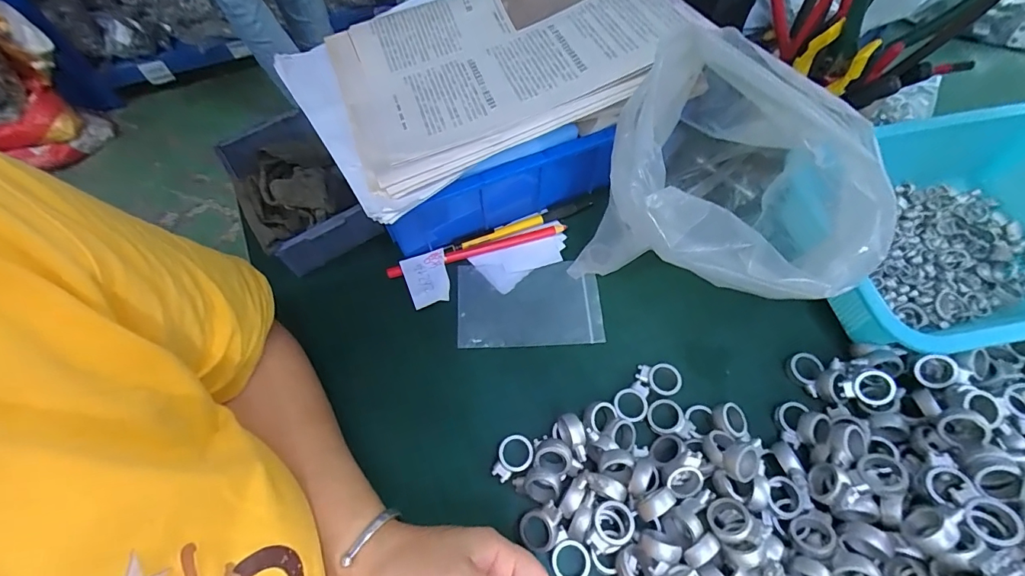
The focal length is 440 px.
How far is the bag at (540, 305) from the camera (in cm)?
39.1
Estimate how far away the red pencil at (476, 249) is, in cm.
41.4
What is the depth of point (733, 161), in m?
0.255
